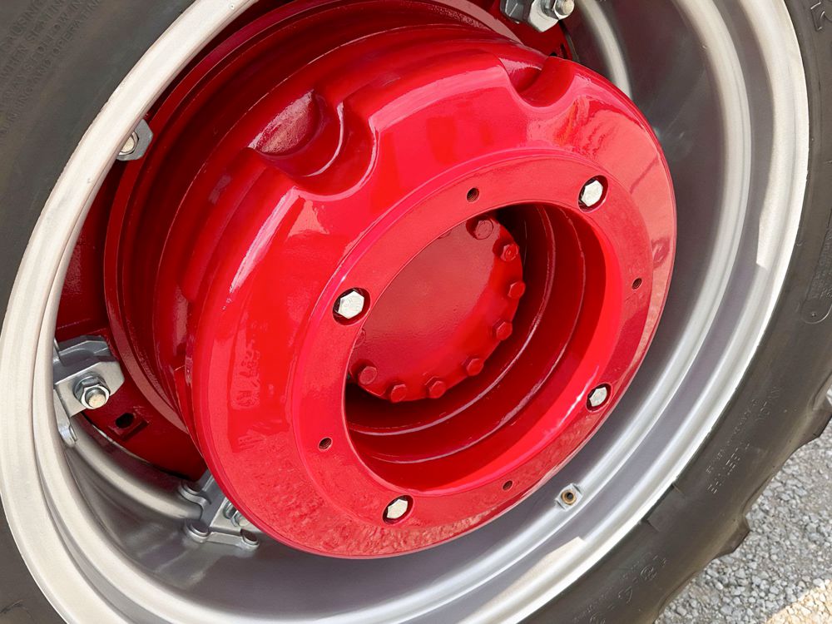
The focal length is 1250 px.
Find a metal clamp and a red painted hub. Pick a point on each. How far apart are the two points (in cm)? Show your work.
Metal clamp: at (82, 378), depth ≈ 125.3 cm
Red painted hub: at (441, 314), depth ≈ 134.1 cm
Gap across the image ≈ 36.8 cm
Depth gap = 134.1 - 125.3 = 8.8 cm
Straight-line distance = sqrt(gap across the image^2 + depth gap^2) = sqrt(36.8^2 + 8.8^2) = 37.8 cm
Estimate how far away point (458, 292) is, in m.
1.336
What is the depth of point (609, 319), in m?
1.374
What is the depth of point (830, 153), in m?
1.408
